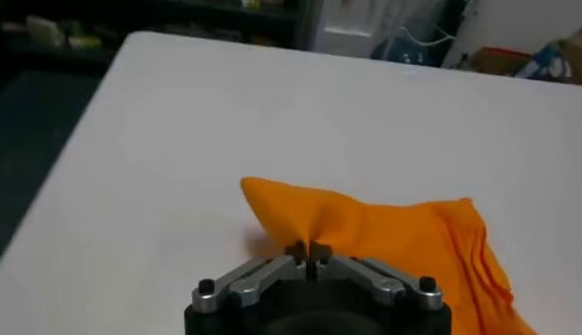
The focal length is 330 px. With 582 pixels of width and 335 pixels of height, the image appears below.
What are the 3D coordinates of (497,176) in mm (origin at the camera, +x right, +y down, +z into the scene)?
(279, 12, 449)

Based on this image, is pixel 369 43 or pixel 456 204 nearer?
pixel 456 204

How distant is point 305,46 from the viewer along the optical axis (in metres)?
1.707

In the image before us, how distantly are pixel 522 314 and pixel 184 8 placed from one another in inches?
64.65

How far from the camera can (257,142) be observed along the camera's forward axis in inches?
16.34

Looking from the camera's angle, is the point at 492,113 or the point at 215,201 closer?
the point at 215,201

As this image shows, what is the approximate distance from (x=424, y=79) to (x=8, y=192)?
141.6 centimetres

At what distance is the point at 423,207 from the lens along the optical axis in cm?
35.2

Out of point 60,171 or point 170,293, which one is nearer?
point 170,293

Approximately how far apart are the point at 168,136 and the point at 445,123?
0.408 metres

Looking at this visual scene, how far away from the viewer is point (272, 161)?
0.396 m

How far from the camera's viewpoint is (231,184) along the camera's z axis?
36.1 cm

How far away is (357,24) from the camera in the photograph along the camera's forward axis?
1572 mm

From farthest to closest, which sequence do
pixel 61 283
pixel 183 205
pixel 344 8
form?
pixel 344 8
pixel 183 205
pixel 61 283

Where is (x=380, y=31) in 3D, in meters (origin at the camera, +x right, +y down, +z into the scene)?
(0.475, -0.718, 1.770)

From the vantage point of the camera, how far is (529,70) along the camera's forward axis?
1.958 meters

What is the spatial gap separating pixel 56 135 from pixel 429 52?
186.2 cm

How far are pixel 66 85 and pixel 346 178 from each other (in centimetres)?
177.9

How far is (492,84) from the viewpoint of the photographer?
64.9 centimetres

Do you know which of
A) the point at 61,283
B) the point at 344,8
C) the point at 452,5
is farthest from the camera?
the point at 452,5

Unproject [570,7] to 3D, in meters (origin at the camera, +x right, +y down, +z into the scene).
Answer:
(1.629, -0.930, 1.936)

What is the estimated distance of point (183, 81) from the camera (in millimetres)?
480

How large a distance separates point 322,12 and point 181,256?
1458 mm
